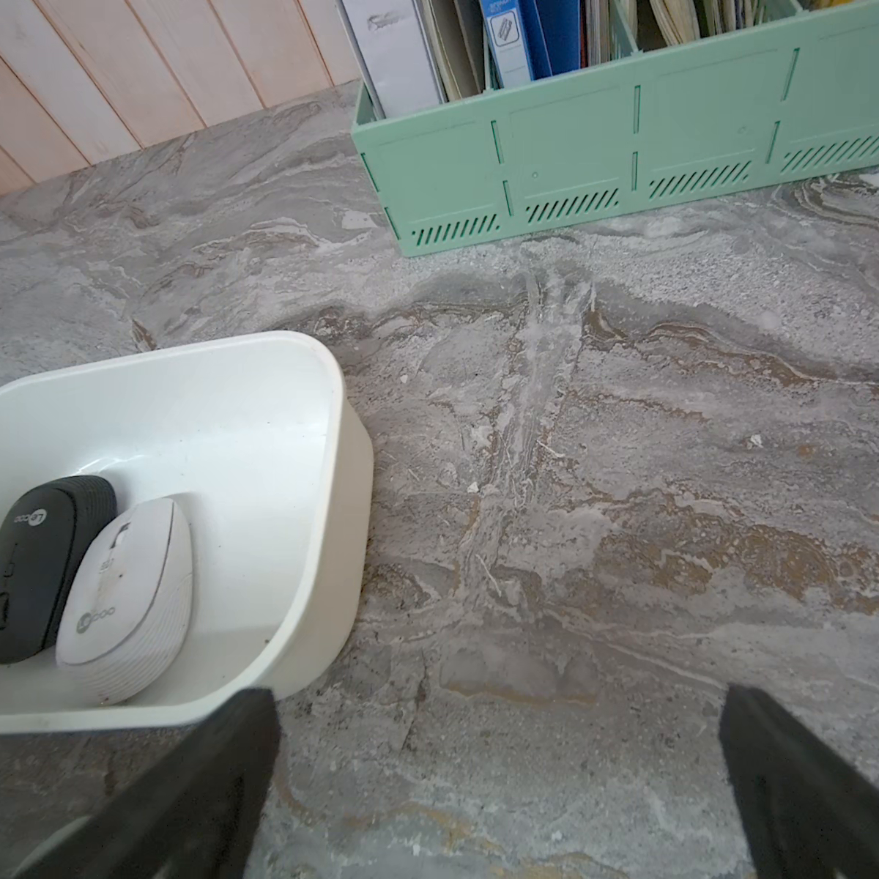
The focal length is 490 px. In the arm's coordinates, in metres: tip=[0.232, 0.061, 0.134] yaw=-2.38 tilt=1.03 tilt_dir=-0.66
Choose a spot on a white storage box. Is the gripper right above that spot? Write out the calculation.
White storage box: at (225, 425)
Where the gripper would land: (577, 736)
Offset right in the picture ≈ -0.205 m
Offset up in the picture ≈ 0.154 m
Picture right, in the arm's axes = (cos(yaw), sin(yaw)) = (cos(-2.38), sin(-2.38)) = (-0.724, -0.690)
Picture up, in the arm's axes = (-sin(yaw), cos(yaw)) = (0.690, -0.724)
Move = offset right · picture right + offset up · picture up = -0.205 · (-0.724, -0.690) + 0.154 · (0.690, -0.724) = (0.255, 0.030) m
New position = tip + move = (0.232, 0.061) + (0.255, 0.030) = (0.487, 0.091) m
Length of the move = √(0.255² + 0.030²) = 0.257 m
Lined up (within 0.02 m)? 0.257 ≥ 0.02, so no
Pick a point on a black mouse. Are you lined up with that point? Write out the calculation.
Black mouse: at (59, 517)
Where the gripper would land: (577, 736)
Offset right in the picture ≈ -0.275 m
Offset up in the picture ≈ 0.095 m
Picture right, in the arm's axes = (cos(yaw), sin(yaw)) = (cos(-2.38), sin(-2.38)) = (-0.724, -0.690)
Picture up, in the arm's axes = (-sin(yaw), cos(yaw)) = (0.690, -0.724)
Move = offset right · picture right + offset up · picture up = -0.275 · (-0.724, -0.690) + 0.095 · (0.690, -0.724) = (0.265, 0.121) m
New position = tip + move = (0.232, 0.061) + (0.265, 0.121) = (0.497, 0.182) m
Length of the move = √(0.265² + 0.121²) = 0.291 m
Lined up (within 0.02 m)? 0.291 ≥ 0.02, so no
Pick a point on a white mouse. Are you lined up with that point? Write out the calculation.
White mouse: at (123, 627)
Where the gripper would land: (577, 736)
Offset right in the picture ≈ -0.204 m
Offset up in the picture ≈ 0.038 m
Picture right, in the arm's axes = (cos(yaw), sin(yaw)) = (cos(-2.38), sin(-2.38)) = (-0.724, -0.690)
Picture up, in the arm's axes = (-sin(yaw), cos(yaw)) = (0.690, -0.724)
Move = offset right · picture right + offset up · picture up = -0.204 · (-0.724, -0.690) + 0.038 · (0.690, -0.724) = (0.174, 0.113) m
New position = tip + move = (0.232, 0.061) + (0.174, 0.113) = (0.406, 0.174) m
Length of the move = √(0.174² + 0.113²) = 0.207 m
Lined up (within 0.02 m)? 0.207 ≥ 0.02, so no
